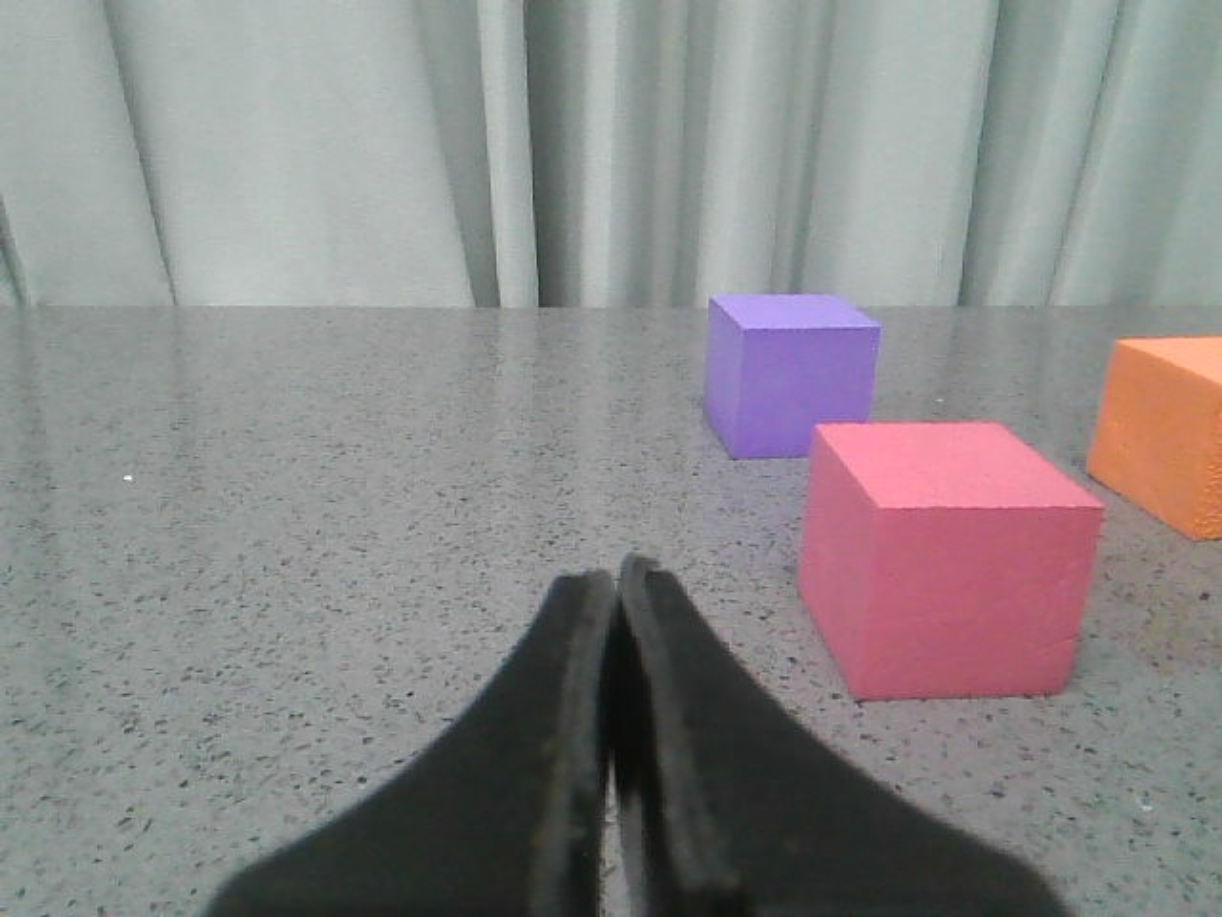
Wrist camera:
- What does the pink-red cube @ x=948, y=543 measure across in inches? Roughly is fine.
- roughly 3 inches
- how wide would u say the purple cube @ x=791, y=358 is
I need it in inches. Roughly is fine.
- Maybe 3 inches.
